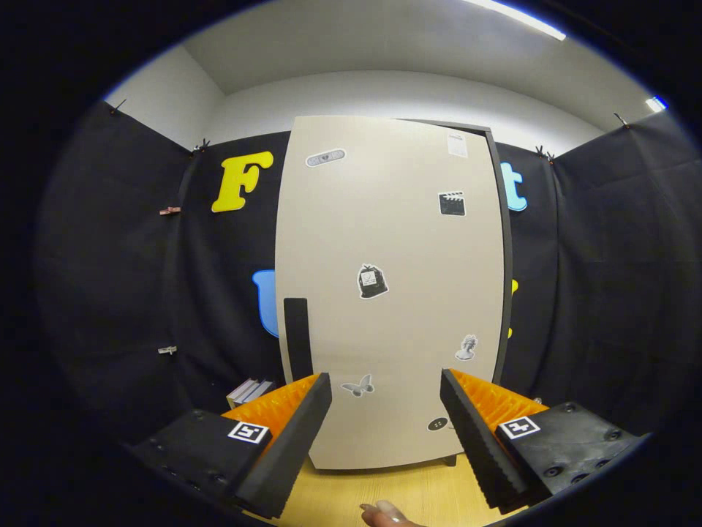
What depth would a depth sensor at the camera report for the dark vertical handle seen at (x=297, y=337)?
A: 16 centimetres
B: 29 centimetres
B
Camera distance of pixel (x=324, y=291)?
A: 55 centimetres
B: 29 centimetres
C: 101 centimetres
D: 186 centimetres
B
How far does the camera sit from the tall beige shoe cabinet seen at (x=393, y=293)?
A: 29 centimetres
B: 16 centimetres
A
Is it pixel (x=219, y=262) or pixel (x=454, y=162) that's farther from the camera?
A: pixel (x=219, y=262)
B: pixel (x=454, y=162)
A
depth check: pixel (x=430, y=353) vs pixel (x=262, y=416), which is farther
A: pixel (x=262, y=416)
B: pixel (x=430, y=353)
B
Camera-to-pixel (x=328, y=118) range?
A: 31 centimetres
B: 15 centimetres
A
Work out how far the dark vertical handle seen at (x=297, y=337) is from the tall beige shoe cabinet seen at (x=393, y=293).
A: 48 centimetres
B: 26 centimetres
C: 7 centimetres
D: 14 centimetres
D
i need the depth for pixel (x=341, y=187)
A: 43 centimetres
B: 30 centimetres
B
